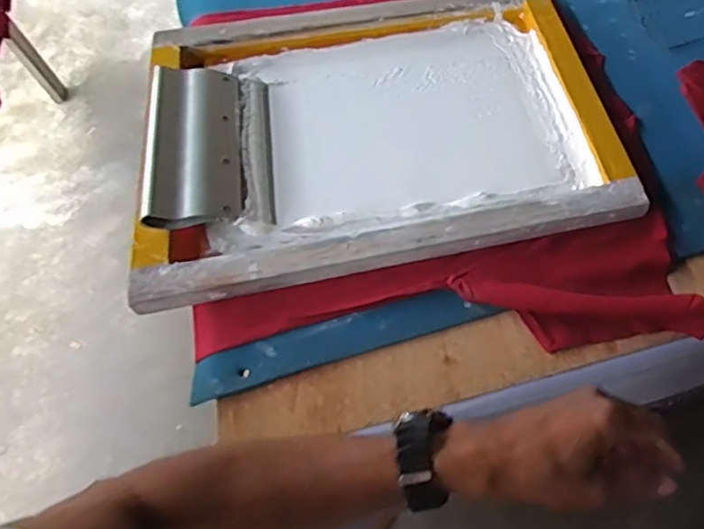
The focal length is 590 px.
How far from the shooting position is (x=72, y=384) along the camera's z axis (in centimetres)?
175.3

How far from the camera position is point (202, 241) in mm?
784

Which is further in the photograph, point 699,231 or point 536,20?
point 536,20

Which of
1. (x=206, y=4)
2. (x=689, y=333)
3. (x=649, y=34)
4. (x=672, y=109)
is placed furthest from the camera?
(x=206, y=4)

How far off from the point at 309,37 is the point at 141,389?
3.924 ft

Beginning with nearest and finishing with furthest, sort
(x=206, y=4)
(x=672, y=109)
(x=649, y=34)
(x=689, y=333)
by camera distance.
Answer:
(x=689, y=333) → (x=672, y=109) → (x=649, y=34) → (x=206, y=4)

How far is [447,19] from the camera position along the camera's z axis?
922 millimetres

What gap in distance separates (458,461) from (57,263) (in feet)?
5.85

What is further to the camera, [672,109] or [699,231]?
[672,109]

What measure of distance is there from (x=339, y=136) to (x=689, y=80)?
0.51m

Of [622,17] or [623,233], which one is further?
[622,17]

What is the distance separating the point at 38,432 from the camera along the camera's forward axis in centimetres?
170.0

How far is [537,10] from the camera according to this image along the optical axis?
2.897 ft

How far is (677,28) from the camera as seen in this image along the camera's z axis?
2.779 ft

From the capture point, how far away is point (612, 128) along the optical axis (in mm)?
759

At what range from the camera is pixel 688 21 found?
85.2 centimetres

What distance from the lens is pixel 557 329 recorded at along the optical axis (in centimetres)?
64.8

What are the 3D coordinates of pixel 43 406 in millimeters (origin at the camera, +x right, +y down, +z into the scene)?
(-738, 343, 1739)

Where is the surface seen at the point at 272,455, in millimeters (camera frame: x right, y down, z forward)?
(-47, 125, 429)

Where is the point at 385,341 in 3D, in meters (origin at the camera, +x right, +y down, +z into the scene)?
(0.043, 0.084, 0.684)

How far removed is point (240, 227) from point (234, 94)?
0.716 feet

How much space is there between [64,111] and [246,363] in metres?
1.95

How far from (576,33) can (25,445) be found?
1583mm
